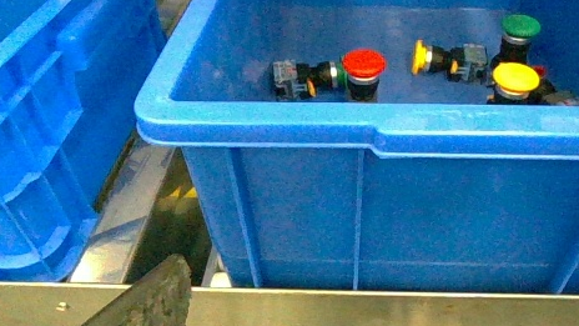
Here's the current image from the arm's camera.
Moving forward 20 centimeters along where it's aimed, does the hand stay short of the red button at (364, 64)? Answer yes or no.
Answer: yes
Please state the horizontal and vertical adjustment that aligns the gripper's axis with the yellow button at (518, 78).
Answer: 15.5 centimeters right and 9.9 centimeters down
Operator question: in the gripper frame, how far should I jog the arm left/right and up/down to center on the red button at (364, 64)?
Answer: 1.2 centimeters right and 9.2 centimeters down
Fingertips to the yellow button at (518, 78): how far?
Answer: 40.4 centimeters
